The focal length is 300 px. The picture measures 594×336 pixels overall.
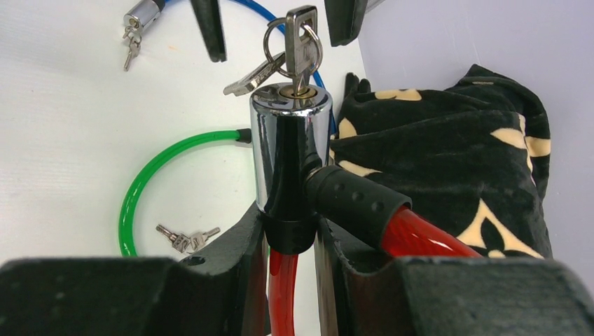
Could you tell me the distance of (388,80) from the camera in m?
0.75

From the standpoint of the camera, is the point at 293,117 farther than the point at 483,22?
No

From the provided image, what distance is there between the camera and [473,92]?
51.5cm

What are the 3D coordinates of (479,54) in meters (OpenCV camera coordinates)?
(0.372, -0.232, 0.607)

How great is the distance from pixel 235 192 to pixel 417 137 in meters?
0.29

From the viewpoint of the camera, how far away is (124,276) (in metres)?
0.03

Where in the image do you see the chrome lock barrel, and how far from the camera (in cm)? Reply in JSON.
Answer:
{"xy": [288, 155], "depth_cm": 8.7}

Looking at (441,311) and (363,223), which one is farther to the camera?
(363,223)

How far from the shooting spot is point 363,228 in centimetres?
7.8

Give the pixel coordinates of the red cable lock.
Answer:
(414, 239)

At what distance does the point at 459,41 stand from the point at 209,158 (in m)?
0.58

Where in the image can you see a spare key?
[249, 78]

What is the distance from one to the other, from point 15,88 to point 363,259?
1.161 feet

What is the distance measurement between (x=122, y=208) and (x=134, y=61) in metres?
0.18

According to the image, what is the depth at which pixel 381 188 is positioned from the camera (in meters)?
0.08

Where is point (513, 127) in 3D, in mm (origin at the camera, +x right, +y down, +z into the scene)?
(342, -65, 472)

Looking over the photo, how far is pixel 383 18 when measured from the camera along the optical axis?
765 millimetres

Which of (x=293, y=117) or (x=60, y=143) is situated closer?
(x=293, y=117)

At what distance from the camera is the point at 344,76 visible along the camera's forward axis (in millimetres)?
690

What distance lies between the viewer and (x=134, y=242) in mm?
308
